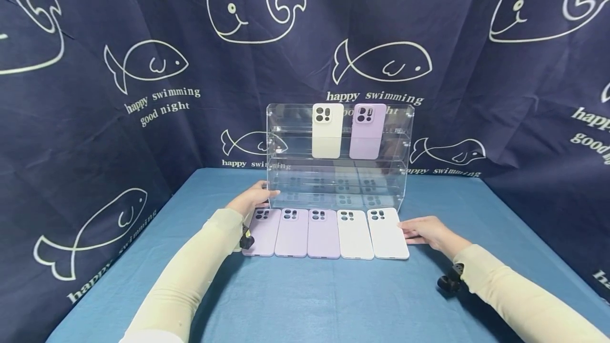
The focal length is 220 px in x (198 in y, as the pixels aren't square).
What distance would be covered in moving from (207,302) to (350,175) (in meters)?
0.54

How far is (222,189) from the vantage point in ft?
2.53

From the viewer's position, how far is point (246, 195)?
519 mm

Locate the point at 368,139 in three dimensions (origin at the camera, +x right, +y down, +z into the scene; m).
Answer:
(0.175, -0.091, 0.571)

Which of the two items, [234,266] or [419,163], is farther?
[419,163]

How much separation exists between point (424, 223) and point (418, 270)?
11.3cm

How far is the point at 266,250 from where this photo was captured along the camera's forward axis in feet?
1.71

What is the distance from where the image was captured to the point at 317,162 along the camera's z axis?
815mm

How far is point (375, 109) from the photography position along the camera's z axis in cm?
53.2

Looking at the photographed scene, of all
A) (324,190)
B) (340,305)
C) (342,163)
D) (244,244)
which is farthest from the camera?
(342,163)

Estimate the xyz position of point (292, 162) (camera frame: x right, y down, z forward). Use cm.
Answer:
(-2.7, -3.7, 81.8)

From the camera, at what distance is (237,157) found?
0.81m

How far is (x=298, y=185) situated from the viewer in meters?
0.71

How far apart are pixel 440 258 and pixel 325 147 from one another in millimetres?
390

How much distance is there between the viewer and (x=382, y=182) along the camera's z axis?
0.69m

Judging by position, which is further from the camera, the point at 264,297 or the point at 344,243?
the point at 344,243

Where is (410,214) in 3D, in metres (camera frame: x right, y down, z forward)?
(0.305, 0.133, 0.615)

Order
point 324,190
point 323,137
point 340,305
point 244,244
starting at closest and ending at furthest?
1. point 340,305
2. point 244,244
3. point 323,137
4. point 324,190

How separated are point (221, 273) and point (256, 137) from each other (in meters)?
0.46

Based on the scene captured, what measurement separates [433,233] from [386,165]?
31.2cm

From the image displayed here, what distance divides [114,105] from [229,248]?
432mm

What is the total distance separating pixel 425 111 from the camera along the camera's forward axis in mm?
604

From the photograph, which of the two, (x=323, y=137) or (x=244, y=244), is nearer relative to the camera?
(x=244, y=244)
